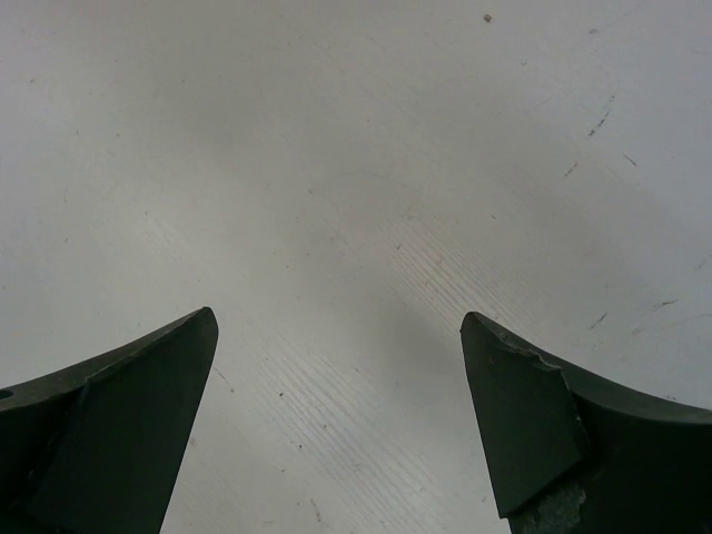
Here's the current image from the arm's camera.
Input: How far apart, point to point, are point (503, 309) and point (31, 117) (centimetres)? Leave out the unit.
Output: 41.1
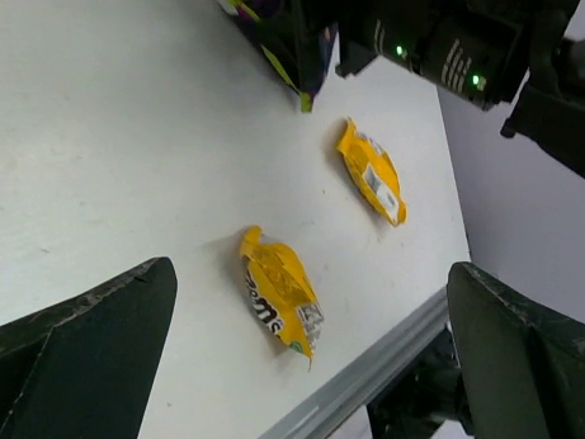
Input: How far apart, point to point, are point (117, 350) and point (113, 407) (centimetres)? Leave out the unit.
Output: 1.2
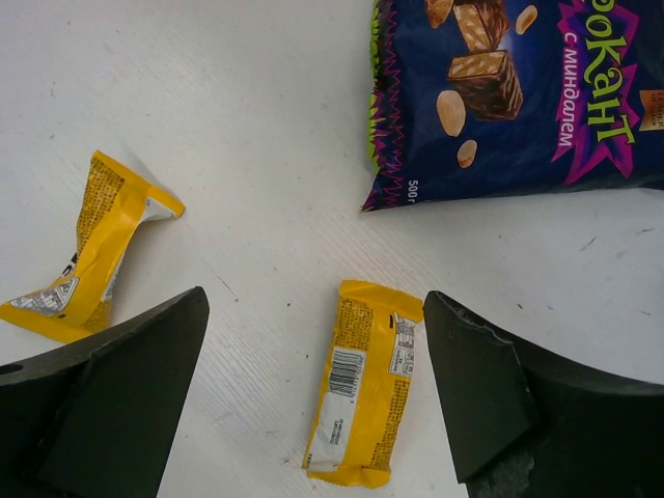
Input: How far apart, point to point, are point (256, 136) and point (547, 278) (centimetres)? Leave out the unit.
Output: 23.5
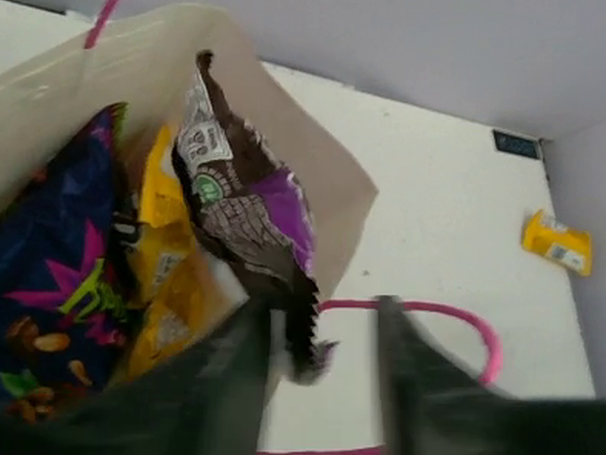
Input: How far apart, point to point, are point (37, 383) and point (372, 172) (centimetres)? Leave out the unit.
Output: 43.6
